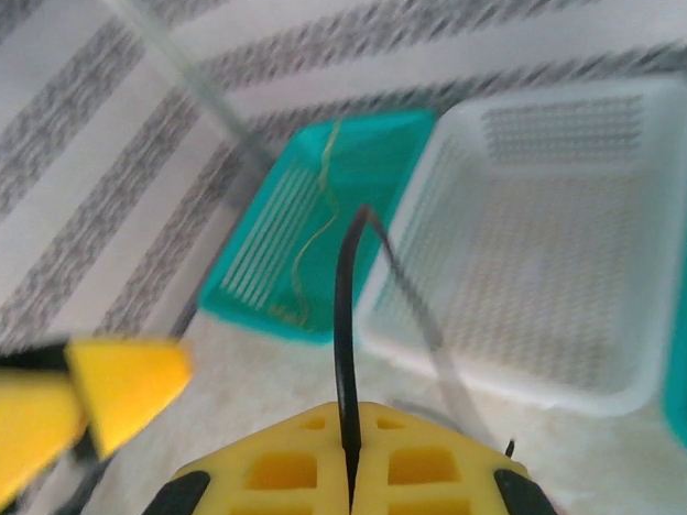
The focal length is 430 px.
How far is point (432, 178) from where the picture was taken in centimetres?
53.2

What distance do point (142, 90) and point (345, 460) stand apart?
0.810 m

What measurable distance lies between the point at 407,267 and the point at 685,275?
254 millimetres

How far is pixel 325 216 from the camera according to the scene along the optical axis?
0.725 meters

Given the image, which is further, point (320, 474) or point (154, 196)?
point (154, 196)

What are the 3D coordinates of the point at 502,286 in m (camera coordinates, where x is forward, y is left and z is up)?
(0.496, -0.182, -0.034)

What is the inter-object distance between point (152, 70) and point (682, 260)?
787mm

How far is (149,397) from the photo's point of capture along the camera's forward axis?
7.32 inches

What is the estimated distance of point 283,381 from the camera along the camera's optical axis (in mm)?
588

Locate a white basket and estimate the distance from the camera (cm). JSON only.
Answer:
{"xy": [607, 394], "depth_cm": 30.7}

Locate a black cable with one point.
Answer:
(345,322)

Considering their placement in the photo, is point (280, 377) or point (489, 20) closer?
point (489, 20)

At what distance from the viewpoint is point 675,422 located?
277 mm

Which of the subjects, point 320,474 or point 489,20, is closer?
point 320,474

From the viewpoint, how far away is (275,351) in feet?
2.046

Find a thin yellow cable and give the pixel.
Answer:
(325, 167)

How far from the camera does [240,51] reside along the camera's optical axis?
2.306 feet

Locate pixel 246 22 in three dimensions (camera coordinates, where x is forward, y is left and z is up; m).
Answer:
(0.648, 0.146, 0.353)

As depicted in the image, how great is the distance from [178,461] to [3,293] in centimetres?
34.3

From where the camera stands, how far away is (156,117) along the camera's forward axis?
75.4 cm
